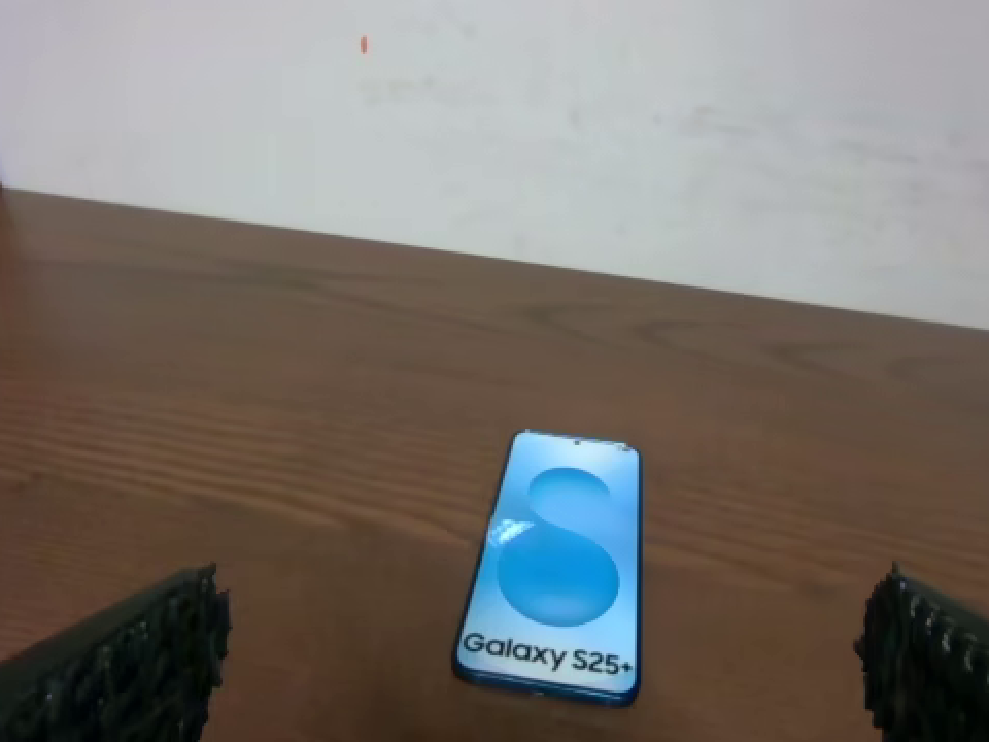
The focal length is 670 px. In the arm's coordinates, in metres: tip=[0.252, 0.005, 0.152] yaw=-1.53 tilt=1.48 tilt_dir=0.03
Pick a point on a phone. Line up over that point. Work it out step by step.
Phone: at (549, 639)
Spot straight below the gripper: below the picture
Offset right in the picture ≈ 0.020 m
Offset up in the picture ≈ 0.111 m
Picture right, in the arm's axes = (cos(yaw), sin(yaw)) = (cos(-1.53), sin(-1.53)) = (0.041, -0.999)
Picture up, in the arm's axes = (-sin(yaw), cos(yaw)) = (0.999, 0.041)
Move = offset right × picture right + offset up × picture up = 0.020 × (0.041, -0.999) + 0.111 × (0.999, 0.041) = (0.112, -0.015) m
Target = tip + move = (0.252, 0.005) + (0.112, -0.015) = (0.364, -0.010) m
Length of the move = √(0.112² + (-0.015)²) = 0.113 m
Lined up already (within 0.02 m)? 0.113 ≥ 0.02, so no
